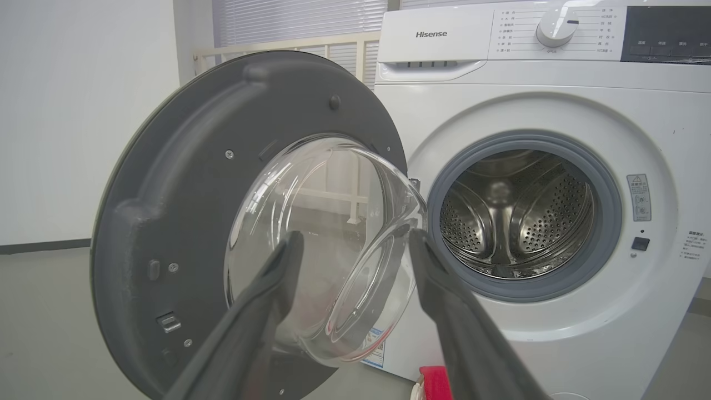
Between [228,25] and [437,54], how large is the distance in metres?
1.383

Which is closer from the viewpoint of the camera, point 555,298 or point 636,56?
point 636,56

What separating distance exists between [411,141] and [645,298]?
19.06 inches

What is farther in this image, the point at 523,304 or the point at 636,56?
the point at 523,304

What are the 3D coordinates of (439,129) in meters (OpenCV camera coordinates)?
(0.158, -0.161, 0.515)

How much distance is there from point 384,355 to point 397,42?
69.8cm

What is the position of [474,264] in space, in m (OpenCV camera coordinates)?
(0.248, 0.106, 0.565)

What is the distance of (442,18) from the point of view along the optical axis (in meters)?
0.482

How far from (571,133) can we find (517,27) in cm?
19.5

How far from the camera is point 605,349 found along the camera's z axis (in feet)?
1.535

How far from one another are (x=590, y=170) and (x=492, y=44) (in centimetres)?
26.8

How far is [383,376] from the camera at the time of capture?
0.664 meters

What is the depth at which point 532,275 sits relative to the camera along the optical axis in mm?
526

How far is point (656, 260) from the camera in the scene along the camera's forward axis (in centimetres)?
42.3

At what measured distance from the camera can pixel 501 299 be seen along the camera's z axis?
558 mm

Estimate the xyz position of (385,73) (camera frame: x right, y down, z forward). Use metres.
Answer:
(0.059, -0.281, 0.538)

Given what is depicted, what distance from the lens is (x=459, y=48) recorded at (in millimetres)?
476

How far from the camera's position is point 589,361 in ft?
1.582

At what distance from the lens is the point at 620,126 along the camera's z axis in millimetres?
399

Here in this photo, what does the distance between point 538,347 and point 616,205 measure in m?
0.301
